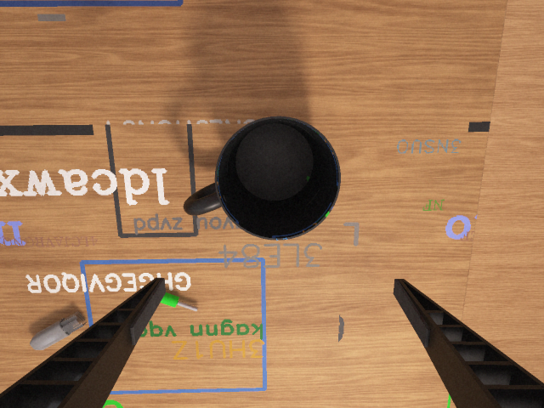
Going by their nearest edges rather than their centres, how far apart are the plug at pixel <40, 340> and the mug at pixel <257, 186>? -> 14.5 centimetres
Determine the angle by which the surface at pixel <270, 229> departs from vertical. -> 3°
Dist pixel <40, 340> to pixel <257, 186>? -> 22.0 centimetres
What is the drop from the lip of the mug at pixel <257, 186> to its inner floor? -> 7.0 centimetres
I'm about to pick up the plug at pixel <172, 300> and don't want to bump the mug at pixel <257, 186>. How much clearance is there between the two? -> 9.1 centimetres
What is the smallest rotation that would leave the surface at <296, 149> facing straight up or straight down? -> 0°
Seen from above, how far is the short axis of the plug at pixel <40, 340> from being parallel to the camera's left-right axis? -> 65°
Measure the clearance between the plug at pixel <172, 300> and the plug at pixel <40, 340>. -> 6.1 centimetres
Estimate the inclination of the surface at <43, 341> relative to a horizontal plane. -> 0°
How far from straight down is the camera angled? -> 15°
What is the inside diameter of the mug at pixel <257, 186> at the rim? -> 6.9 centimetres
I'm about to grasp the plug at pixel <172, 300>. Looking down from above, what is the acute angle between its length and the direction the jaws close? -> 23°
